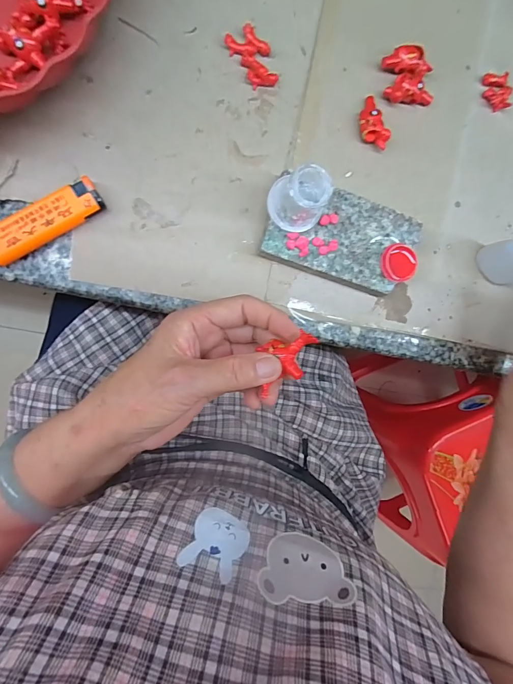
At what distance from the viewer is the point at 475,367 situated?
0.307 m

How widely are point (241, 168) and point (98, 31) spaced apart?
0.416 ft

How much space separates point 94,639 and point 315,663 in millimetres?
96

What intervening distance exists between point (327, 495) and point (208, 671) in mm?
193

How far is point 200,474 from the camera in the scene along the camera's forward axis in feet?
0.939

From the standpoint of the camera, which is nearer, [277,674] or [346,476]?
[277,674]

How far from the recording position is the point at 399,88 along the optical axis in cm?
26.7

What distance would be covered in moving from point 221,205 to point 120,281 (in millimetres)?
91

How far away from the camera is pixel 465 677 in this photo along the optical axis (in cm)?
18.6

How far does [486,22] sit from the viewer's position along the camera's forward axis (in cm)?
28.7

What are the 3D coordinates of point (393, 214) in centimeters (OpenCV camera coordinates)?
(10.1, -9.4, 26.5)

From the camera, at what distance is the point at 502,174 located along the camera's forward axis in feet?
0.972

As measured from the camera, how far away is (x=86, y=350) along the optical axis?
34.5 cm

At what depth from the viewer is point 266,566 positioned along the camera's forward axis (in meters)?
0.195

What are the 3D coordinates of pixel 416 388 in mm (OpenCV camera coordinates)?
(492, 144, 1112)

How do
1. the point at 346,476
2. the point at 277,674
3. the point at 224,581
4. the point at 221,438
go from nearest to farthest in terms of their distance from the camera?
1. the point at 277,674
2. the point at 224,581
3. the point at 221,438
4. the point at 346,476

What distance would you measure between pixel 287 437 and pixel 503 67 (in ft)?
1.175

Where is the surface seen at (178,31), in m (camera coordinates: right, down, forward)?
(-0.055, -0.217, 0.252)

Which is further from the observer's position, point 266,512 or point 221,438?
point 221,438

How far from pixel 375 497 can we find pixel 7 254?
412 mm

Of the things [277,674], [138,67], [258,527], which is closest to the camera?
[277,674]

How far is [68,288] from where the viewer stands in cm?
25.2

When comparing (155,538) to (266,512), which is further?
(266,512)
